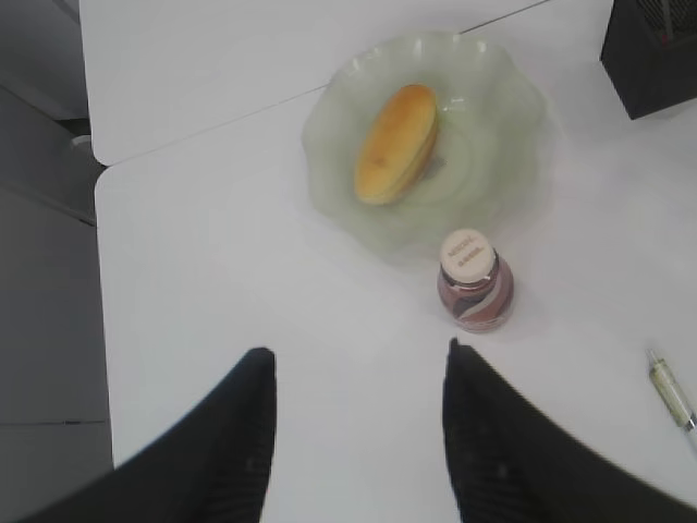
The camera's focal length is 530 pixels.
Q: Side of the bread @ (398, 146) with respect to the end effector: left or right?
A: right
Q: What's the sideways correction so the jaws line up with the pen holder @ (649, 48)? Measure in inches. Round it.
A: 9 inches to the right
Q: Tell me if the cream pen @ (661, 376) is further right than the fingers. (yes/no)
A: yes
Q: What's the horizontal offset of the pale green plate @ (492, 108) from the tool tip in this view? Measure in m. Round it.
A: 0.13 meters to the right
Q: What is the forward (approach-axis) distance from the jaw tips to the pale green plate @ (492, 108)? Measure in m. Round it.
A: 0.41 meters
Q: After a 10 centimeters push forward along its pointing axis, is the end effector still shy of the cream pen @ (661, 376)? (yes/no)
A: yes
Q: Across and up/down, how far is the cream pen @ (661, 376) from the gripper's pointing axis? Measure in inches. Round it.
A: 9 inches to the right, 7 inches down
